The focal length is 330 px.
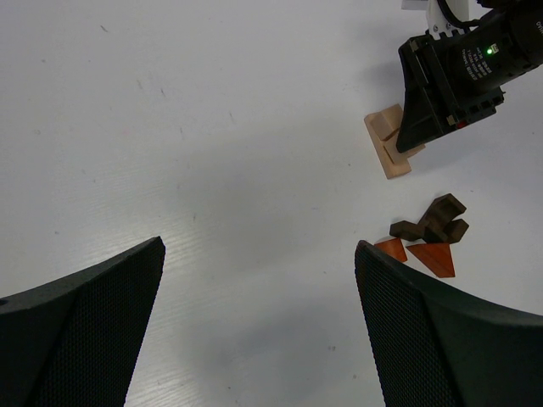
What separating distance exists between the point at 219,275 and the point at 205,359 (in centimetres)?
8.6

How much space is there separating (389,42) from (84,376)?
544 mm

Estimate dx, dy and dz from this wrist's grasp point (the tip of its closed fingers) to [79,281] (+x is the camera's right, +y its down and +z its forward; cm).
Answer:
(-4.8, 0.4, -5.6)

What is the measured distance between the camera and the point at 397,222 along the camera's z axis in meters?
0.404

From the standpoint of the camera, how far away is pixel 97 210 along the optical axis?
354 millimetres

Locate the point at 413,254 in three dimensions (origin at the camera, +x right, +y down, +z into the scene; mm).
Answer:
(181, 62, 417)

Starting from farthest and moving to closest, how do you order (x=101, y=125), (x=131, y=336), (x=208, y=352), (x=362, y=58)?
(x=362, y=58) → (x=101, y=125) → (x=208, y=352) → (x=131, y=336)

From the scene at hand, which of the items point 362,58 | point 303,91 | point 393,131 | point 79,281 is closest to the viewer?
point 79,281

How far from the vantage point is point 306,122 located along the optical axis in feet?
1.412

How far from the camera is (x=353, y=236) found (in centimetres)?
40.7

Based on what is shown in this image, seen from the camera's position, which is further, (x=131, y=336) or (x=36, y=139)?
(x=36, y=139)

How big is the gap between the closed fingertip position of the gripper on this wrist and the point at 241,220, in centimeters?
23.6

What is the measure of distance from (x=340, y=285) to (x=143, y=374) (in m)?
0.230

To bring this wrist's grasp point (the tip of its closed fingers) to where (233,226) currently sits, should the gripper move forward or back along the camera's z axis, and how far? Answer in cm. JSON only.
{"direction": "forward", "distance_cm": 23.1}

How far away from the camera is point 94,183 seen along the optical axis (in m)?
0.360

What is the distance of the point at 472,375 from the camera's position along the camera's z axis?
6.2 cm

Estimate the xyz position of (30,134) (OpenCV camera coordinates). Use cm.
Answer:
(-26.2, -7.8, 35.9)

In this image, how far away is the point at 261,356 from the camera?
35.4cm

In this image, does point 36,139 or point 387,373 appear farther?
point 36,139

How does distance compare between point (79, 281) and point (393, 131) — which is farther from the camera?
point (393, 131)

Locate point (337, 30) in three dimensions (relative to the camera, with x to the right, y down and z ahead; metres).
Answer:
(0.097, -0.254, 0.476)

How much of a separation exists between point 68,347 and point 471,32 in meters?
0.364

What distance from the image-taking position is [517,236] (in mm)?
456

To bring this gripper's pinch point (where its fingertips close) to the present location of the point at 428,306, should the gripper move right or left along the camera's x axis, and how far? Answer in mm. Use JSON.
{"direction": "right", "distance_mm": 44}

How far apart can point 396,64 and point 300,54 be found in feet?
0.480

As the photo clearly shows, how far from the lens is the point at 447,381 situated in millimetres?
70

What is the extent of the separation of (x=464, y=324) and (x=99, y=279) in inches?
3.67
